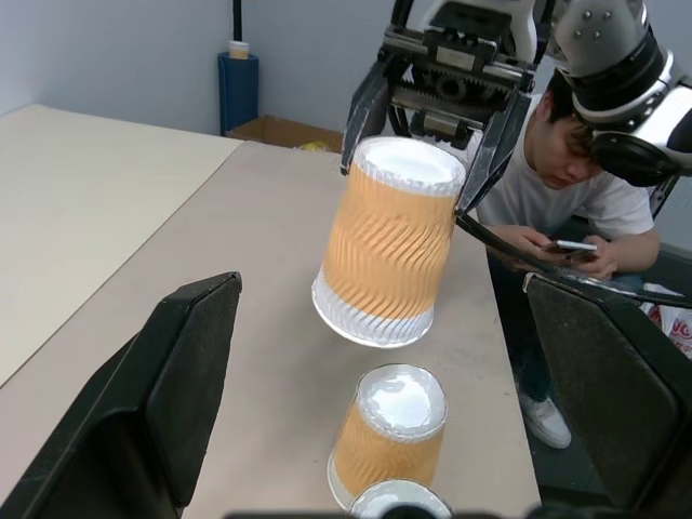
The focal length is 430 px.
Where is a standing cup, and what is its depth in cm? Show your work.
Location: (388, 427)
Endpoints: (342, 429), (439, 448)
Span in pixels = √((439 − 342)² + (448 − 429)²) = 99 px
Real span ≈ 5.5 cm
Depth = focal length × real span ÷ span in pixels = 430 × 5.5 ÷ 99 = 23.9 cm
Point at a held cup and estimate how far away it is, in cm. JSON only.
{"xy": [386, 241], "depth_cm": 19.9}
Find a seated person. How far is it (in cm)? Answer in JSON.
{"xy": [563, 204], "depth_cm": 95.1}
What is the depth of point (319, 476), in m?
0.273
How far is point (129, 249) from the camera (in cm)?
44.7
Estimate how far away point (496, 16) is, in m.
0.207
